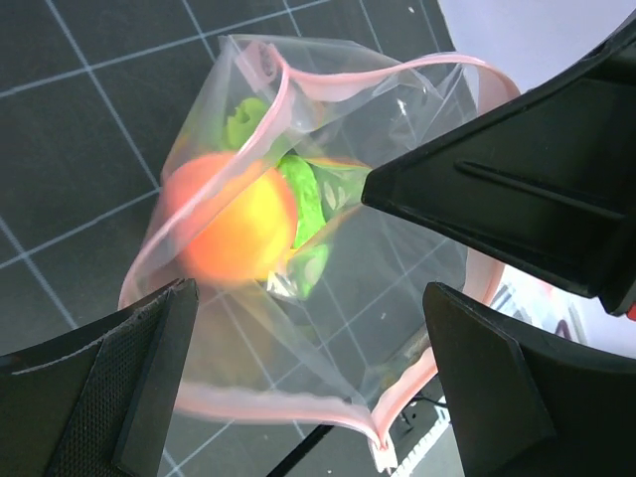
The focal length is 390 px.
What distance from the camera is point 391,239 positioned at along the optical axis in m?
0.475

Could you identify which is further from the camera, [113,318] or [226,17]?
[226,17]

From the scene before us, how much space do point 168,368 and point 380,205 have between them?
91mm

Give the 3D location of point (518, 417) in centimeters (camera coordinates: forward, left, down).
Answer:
(8.2, -4.3, 3.8)

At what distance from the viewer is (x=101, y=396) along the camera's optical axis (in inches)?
3.26

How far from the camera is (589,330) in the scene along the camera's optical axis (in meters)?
0.679

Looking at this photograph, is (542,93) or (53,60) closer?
(542,93)

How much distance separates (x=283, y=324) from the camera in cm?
39.4

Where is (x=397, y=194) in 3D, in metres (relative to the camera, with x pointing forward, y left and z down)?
(0.141, -0.029, -0.017)

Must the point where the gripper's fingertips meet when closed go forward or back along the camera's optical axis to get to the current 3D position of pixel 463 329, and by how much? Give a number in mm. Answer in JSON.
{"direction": "back", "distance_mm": 39}

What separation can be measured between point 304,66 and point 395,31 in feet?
0.500

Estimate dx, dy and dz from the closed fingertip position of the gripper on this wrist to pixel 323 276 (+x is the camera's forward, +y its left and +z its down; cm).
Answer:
(27.1, -0.8, 2.1)

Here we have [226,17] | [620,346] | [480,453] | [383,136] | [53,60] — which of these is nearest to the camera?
[480,453]

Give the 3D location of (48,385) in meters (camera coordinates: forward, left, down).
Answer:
(0.066, 0.046, 0.025)

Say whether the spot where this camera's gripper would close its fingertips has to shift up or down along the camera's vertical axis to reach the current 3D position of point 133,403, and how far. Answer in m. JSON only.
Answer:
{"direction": "down", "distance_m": 0.023}

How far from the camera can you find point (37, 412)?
0.208 ft

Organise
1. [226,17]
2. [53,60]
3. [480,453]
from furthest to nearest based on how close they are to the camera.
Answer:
1. [226,17]
2. [53,60]
3. [480,453]

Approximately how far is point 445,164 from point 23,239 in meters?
0.304

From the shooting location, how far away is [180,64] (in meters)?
0.348

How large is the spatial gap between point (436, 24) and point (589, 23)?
0.598 ft

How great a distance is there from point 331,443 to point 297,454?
40 millimetres

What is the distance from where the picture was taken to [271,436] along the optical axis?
386 millimetres

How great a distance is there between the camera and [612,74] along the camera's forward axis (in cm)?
10.2

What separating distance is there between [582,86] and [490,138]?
0.088ft

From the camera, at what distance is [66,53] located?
0.991 feet

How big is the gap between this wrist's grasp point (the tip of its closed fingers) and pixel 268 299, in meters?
0.241

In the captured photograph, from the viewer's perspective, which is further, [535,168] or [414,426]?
[414,426]
